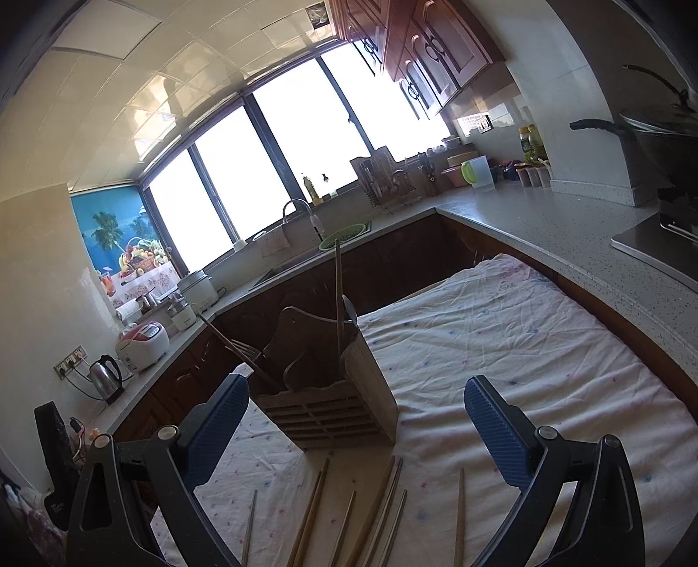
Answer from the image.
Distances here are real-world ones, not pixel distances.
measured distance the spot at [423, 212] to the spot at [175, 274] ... 219.4 centimeters
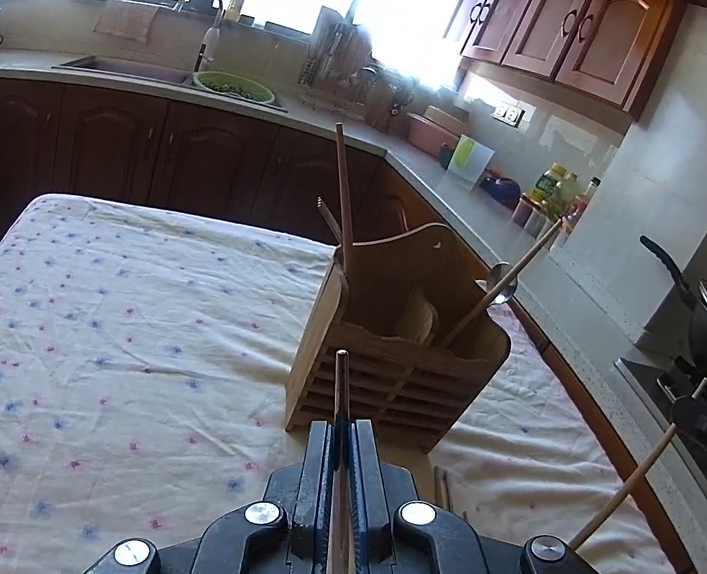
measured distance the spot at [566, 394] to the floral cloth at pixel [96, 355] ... 61.5 centimeters
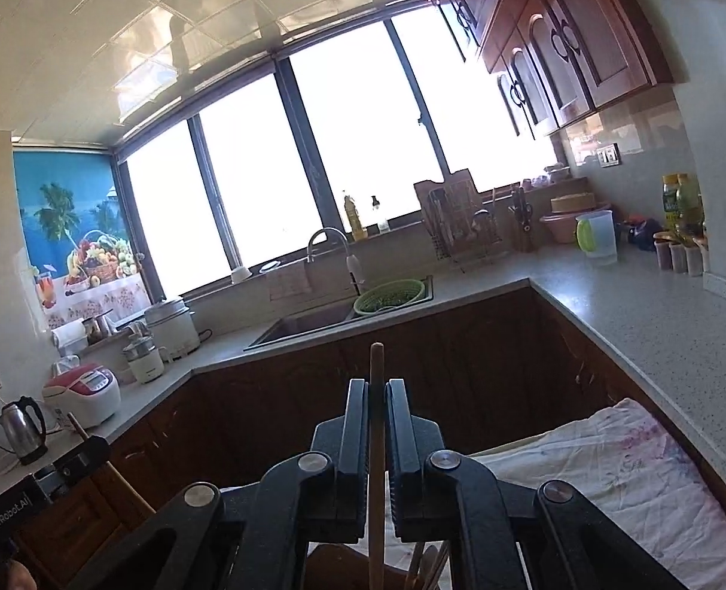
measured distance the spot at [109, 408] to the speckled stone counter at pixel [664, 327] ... 164.5 centimeters
